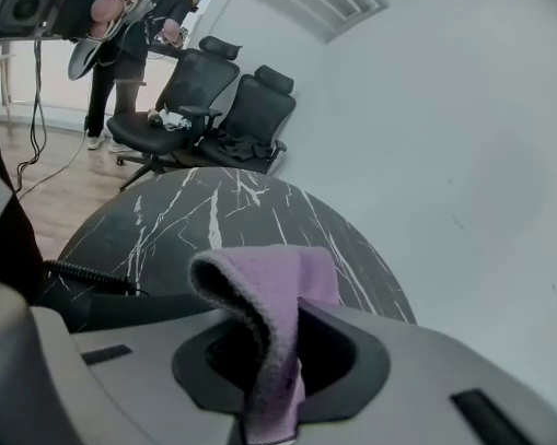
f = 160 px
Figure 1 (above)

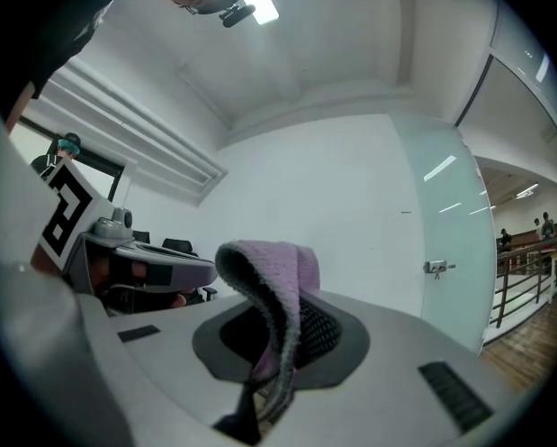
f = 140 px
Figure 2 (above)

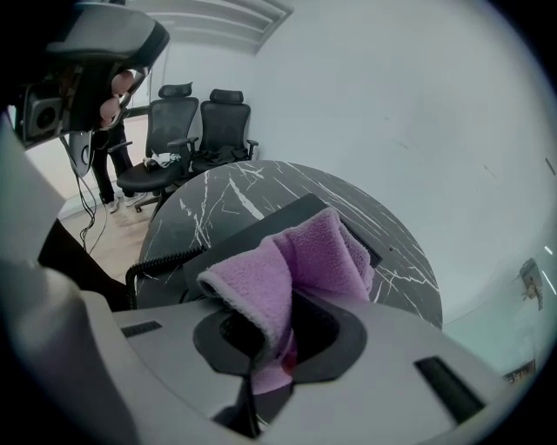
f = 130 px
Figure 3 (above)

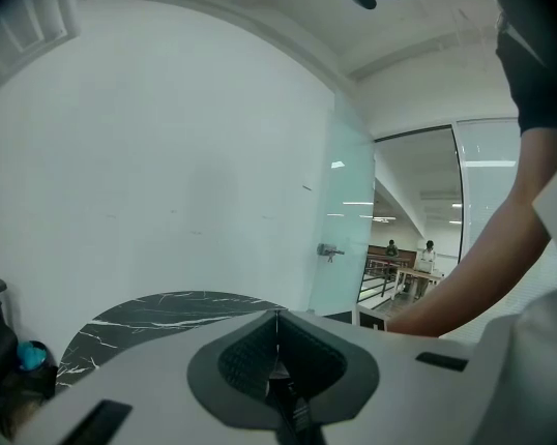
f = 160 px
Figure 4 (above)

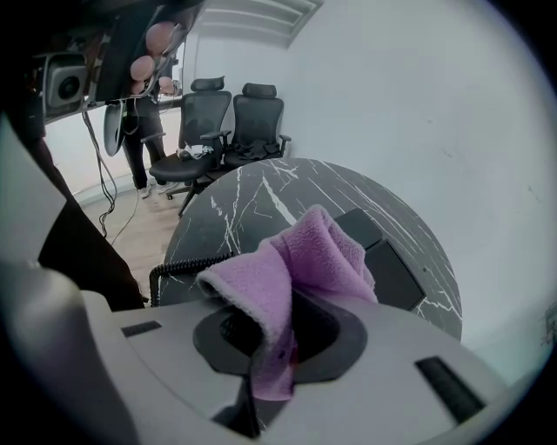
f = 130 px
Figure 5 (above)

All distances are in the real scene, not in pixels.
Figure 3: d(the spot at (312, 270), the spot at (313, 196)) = 10 cm.
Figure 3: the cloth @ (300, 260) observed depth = 10 cm.
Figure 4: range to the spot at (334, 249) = 96 cm.
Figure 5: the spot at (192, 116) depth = 87 cm.
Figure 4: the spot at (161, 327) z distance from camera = 34 cm.
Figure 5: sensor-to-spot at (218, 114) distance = 88 cm.
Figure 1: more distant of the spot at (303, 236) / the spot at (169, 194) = The spot at (303, 236).
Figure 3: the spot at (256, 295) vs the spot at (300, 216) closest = The spot at (256, 295).
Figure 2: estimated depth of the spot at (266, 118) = 176 cm.
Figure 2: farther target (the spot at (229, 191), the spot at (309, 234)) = The spot at (229, 191).
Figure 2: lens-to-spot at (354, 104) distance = 127 cm.
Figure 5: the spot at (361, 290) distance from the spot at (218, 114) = 139 cm.
